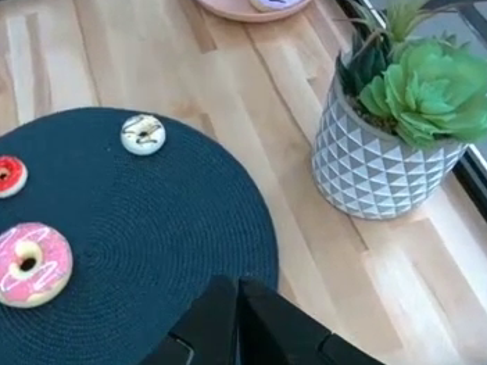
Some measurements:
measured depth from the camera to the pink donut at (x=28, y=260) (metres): 0.441
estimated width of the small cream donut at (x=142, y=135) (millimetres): 50
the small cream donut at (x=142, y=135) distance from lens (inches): 19.6
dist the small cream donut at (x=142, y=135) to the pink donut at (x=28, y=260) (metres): 0.179
